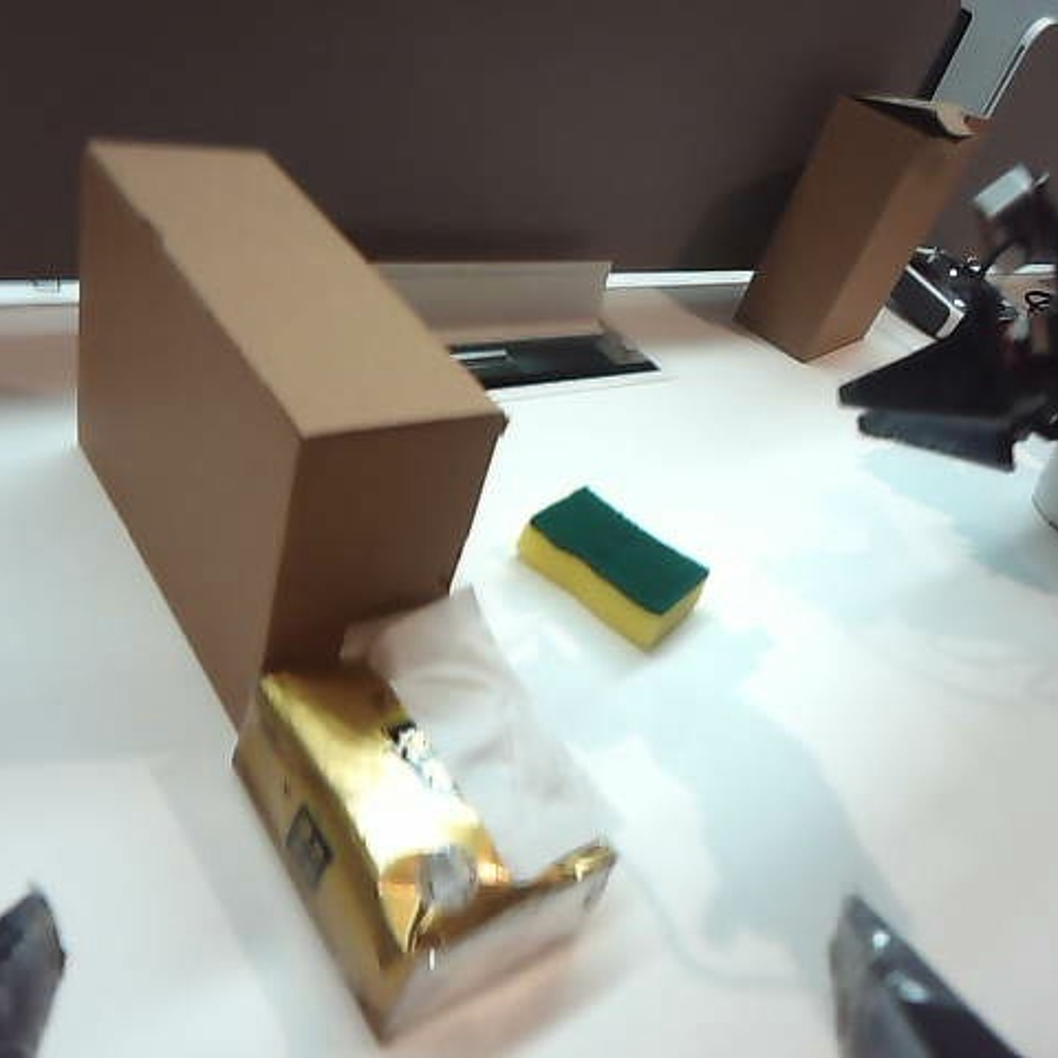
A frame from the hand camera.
If pixel size alone were used to judge real size, would that method underestimate or overestimate the tissue pack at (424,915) relative to the sponge?

overestimate

If a robot sorting these two by position mixed up its rule and ordered them right-to-left instead of left-to-right, which comes first, the sponge or the tissue pack?

the sponge

If a sideways scanning beam hits the sponge after the tissue pack, is it travelling toward the left or right?

right

Moving at the same steady speed straight from the camera, which could the gripper reach first, the sponge or the tissue pack?

the tissue pack

If you index the photo as a matrix with rows counted from the top, does the tissue pack sit in an earlier row than the sponge?

no

